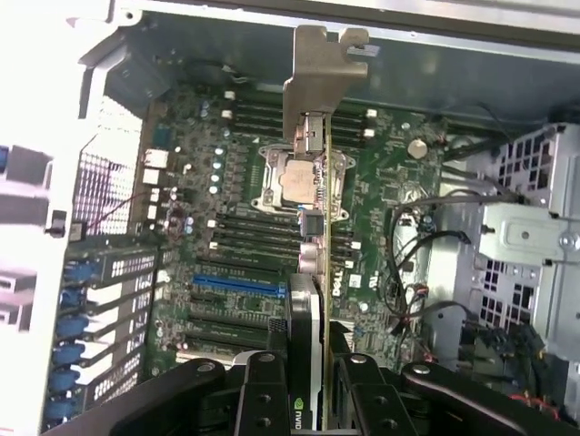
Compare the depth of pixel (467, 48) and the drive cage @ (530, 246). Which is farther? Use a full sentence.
Of pixel (467, 48) and the drive cage @ (530, 246), the more distant from the viewpoint is the drive cage @ (530, 246).
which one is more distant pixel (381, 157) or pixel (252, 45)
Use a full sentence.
Of pixel (381, 157) and pixel (252, 45), the one sitting further away is pixel (381, 157).
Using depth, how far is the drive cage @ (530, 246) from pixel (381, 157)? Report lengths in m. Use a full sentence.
The vector from the drive cage @ (530, 246) to pixel (381, 157) has a length of 0.159m.
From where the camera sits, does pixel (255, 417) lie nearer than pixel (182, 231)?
Yes.
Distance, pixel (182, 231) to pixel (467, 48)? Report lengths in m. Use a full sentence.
A straight line from pixel (182, 231) to pixel (467, 48) would be 0.302m long.
